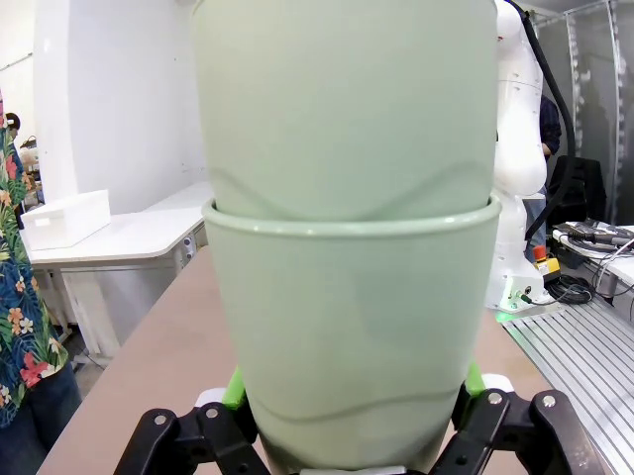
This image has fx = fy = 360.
Prompt: Is the white box at pixel <64, 217> or is the surface at <172, 301> the farther one from the camera? Answer in a sentence.
Response: As for the white box at pixel <64, 217> and the surface at <172, 301>, the farther away is the white box at pixel <64, 217>.

Prompt: How much distance separates the camera from the surface at <502, 220>? Answer in a sentence.
Response: The surface at <502, 220> is at a depth of 76.3 cm.

Prompt: please estimate depth for the surface at <336, 396>
Answer in a sentence.
Response: The z-distance from the camera to the surface at <336, 396> is 8.0 cm.

Prompt: Quick one: the surface at <125, 93> nearer the lens than the surface at <339, 416>? Reply YES or NO.
Response: NO

